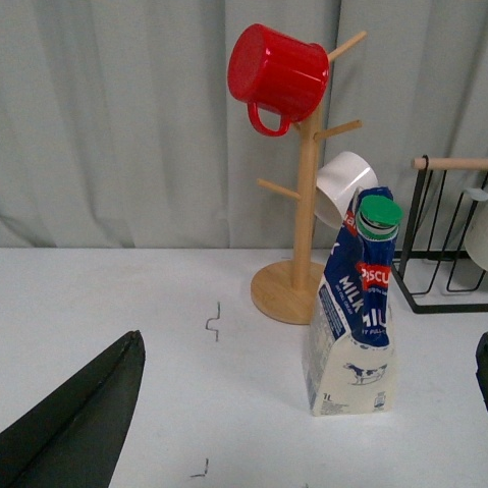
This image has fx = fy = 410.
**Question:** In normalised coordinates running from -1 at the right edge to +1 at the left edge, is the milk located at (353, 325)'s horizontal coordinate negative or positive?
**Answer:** Negative

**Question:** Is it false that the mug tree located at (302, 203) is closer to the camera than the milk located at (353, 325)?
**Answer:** Yes

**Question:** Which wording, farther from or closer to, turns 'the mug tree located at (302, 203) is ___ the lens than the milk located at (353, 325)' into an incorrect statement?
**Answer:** Closer to

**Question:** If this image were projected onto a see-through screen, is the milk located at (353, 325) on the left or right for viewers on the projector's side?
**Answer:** Right

